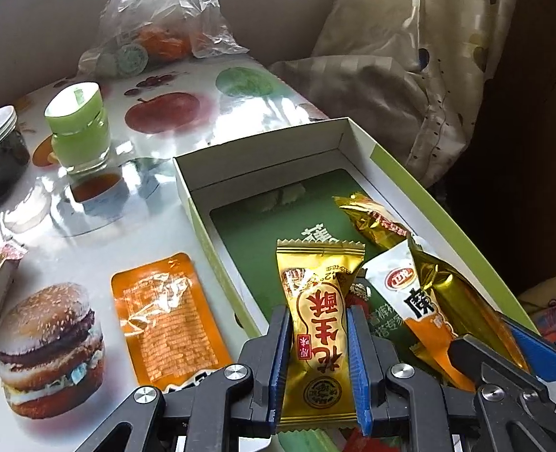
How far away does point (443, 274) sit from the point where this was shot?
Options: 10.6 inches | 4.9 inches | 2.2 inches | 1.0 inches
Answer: 4.9 inches
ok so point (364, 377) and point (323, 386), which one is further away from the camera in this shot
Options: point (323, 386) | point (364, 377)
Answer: point (323, 386)
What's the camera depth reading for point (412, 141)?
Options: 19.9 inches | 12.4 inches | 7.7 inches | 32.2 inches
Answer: 19.9 inches
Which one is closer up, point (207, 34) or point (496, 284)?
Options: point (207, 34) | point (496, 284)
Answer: point (496, 284)
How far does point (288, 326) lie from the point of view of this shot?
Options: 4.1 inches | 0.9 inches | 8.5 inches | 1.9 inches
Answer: 4.1 inches
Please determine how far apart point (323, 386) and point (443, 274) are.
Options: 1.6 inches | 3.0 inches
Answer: 3.0 inches
